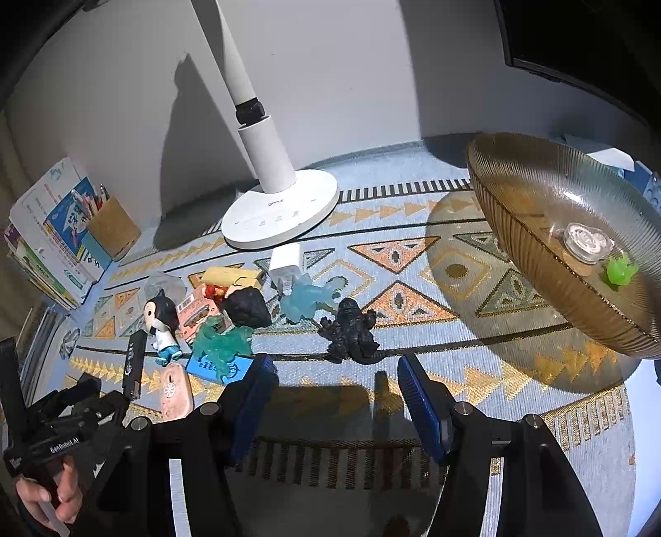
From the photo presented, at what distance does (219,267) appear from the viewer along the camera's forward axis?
251 mm

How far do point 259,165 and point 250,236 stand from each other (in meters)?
0.101

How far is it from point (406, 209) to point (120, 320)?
40.4 cm

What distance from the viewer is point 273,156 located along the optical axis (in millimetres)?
277

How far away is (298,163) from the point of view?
0.354 metres

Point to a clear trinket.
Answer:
[587, 242]

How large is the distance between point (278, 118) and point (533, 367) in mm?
405

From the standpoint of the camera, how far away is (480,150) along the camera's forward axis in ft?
0.562

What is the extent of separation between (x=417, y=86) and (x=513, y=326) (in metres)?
0.316

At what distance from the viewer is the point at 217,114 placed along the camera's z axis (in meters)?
0.286

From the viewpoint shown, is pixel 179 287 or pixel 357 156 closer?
pixel 179 287

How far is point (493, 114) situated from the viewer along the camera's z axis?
249mm

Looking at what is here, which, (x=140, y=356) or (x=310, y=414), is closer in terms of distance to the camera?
(x=310, y=414)

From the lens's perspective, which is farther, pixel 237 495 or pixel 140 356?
pixel 140 356

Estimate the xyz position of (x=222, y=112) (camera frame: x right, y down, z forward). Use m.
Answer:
(-0.166, -0.270, 0.283)

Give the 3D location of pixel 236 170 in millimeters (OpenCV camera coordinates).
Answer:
(-161, -203, 368)

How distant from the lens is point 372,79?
0.804 ft

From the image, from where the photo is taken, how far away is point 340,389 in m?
0.155
